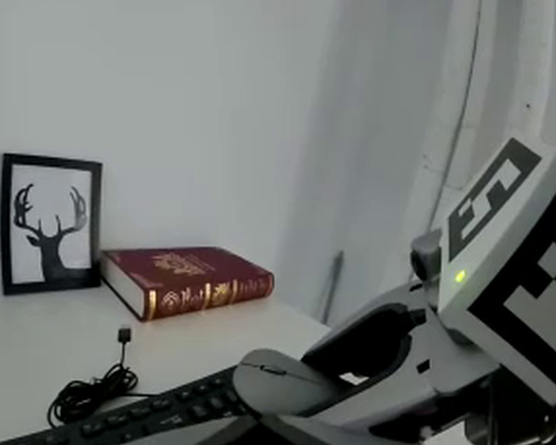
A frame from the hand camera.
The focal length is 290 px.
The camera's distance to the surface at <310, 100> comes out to 76.4 cm.
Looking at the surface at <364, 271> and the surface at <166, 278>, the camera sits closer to the surface at <166, 278>.
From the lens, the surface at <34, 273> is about 33.7 cm away.
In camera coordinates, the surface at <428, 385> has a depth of 9.9 cm.
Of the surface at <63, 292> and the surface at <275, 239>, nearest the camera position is the surface at <63, 292>.
